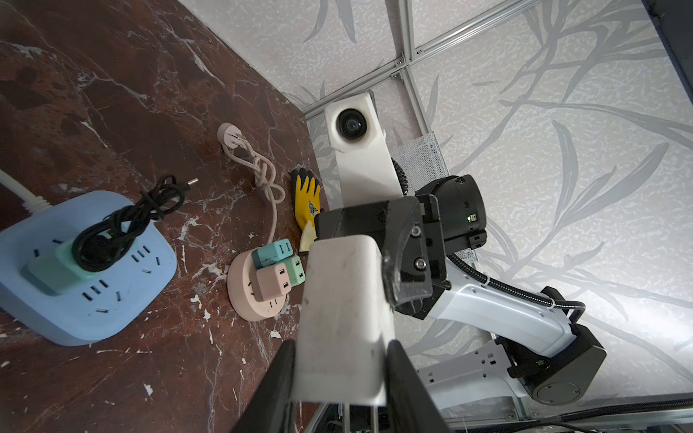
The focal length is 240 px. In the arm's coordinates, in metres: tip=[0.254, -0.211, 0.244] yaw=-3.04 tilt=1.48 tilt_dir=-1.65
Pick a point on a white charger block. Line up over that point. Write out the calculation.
White charger block: pixel (347, 322)
Where the gripper would land: (24, 428)
Offset right in the picture ~ -0.020 m, after correcting for the viewing angle (in raw pixels, the point is right of the landing spot)
Offset up in the picture ~ -0.002 m
Picture right, in the arm's axes = (cos(yaw), sin(yaw)) = (cos(-3.04), sin(-3.04)) = (-0.995, -0.101)
Picture up, in the arm's axes = (-sin(yaw), cos(yaw)) = (0.101, -0.995)
Move = offset right * picture right + offset up * picture up = -0.020 * (-0.995, -0.101) + (-0.002) * (0.101, -0.995) = (0.020, 0.004) m
Target = tip + move = (0.254, -0.211) + (0.020, 0.004) = (0.274, -0.207) m
Length of the move = sqrt(0.020**2 + 0.004**2) = 0.02040 m
Already lined up (within 0.02 m)? 0.02040 >= 0.02, so no
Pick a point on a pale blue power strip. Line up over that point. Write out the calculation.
Pale blue power strip: pixel (78, 318)
Where the gripper would land: (24, 428)
Offset right in the picture ~ -0.026 m, after correcting for the viewing angle (in raw pixels, the point is right of the landing spot)
Offset up in the picture ~ 0.050 m
Picture right, in the arm's axes = (cos(yaw), sin(yaw)) = (cos(-3.04), sin(-3.04)) = (-0.995, -0.101)
Picture up, in the arm's axes = (-sin(yaw), cos(yaw)) = (0.101, -0.995)
Move = offset right * picture right + offset up * picture up = -0.026 * (-0.995, -0.101) + 0.050 * (0.101, -0.995) = (0.031, -0.047) m
Target = tip + move = (0.254, -0.211) + (0.031, -0.047) = (0.285, -0.258) m
Length of the move = sqrt(0.031**2 + (-0.047)**2) = 0.056 m
Already lined up (within 0.02 m)? 0.056 >= 0.02, so no
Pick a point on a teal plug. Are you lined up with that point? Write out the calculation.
Teal plug: pixel (292, 262)
Where the gripper would land: (24, 428)
Offset right in the picture ~ 0.133 m
Offset up in the picture ~ 0.208 m
Picture right, in the arm's axes = (cos(yaw), sin(yaw)) = (cos(-3.04), sin(-3.04)) = (-0.995, -0.101)
Picture up, in the arm's axes = (-sin(yaw), cos(yaw)) = (0.101, -0.995)
Move = offset right * picture right + offset up * picture up = 0.133 * (-0.995, -0.101) + 0.208 * (0.101, -0.995) = (-0.111, -0.220) m
Target = tip + move = (0.254, -0.211) + (-0.111, -0.220) = (0.143, -0.431) m
Length of the move = sqrt((-0.111)**2 + (-0.220)**2) = 0.246 m
Lined up (within 0.02 m)? 0.246 >= 0.02, so no
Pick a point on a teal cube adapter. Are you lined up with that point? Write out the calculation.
Teal cube adapter: pixel (273, 253)
Where the gripper would land: (24, 428)
Offset right in the picture ~ 0.096 m
Offset up in the picture ~ 0.197 m
Picture right, in the arm's axes = (cos(yaw), sin(yaw)) = (cos(-3.04), sin(-3.04)) = (-0.995, -0.101)
Picture up, in the arm's axes = (-sin(yaw), cos(yaw)) = (0.101, -0.995)
Move = offset right * picture right + offset up * picture up = 0.096 * (-0.995, -0.101) + 0.197 * (0.101, -0.995) = (-0.076, -0.206) m
Target = tip + move = (0.254, -0.211) + (-0.076, -0.206) = (0.178, -0.417) m
Length of the move = sqrt((-0.076)**2 + (-0.206)**2) = 0.220 m
Lined up (within 0.02 m)? 0.220 >= 0.02, so no
